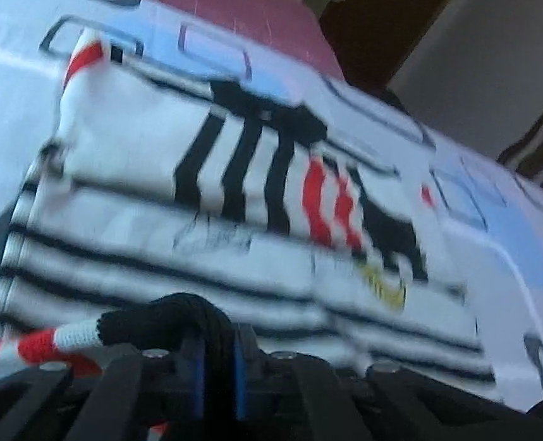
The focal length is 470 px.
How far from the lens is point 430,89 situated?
3.433 metres

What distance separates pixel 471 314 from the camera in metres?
0.462

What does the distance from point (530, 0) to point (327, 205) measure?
10.596 feet

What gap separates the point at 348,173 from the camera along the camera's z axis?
0.519 m

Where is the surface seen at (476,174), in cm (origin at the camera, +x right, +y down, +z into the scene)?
(40.2, -9.0, 85.7)

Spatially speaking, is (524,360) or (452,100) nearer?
(524,360)

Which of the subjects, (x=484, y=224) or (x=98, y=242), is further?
(x=484, y=224)

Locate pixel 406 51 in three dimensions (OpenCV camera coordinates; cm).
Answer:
(112.6, -137.3, 358.2)

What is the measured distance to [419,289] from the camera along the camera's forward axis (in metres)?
0.442

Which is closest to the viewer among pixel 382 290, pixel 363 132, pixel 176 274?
pixel 176 274

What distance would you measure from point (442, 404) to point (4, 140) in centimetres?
32.3

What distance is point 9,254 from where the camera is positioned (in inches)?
9.09

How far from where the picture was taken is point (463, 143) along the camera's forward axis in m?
3.005

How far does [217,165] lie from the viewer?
38.4 centimetres

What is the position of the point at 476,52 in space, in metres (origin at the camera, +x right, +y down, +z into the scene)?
(1.525, -1.210, 3.058)

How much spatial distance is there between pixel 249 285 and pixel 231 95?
26.5 centimetres

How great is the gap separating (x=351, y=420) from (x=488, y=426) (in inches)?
0.95

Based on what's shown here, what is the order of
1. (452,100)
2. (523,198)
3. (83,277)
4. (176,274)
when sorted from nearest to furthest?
(83,277), (176,274), (523,198), (452,100)

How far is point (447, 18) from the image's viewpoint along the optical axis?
3.367 m

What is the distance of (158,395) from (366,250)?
1.162ft

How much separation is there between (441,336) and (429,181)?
32.5 centimetres

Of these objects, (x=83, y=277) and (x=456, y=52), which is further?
(x=456, y=52)

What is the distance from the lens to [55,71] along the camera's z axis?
1.268ft
